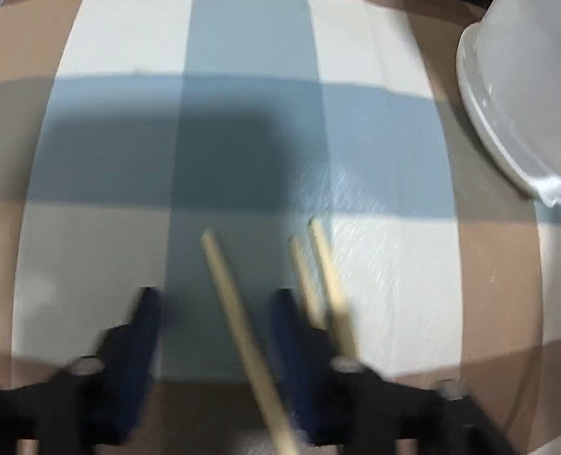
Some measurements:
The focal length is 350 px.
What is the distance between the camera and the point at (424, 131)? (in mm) Looks like 156 millimeters.
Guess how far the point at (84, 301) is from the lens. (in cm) The point at (84, 301) sits about 11.3 centimeters away.
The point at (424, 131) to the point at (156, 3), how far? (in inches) 5.8 inches
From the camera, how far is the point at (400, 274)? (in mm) About 138 millimeters.
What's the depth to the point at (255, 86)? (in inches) 5.7 inches or so.
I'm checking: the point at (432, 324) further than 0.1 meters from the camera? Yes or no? Yes
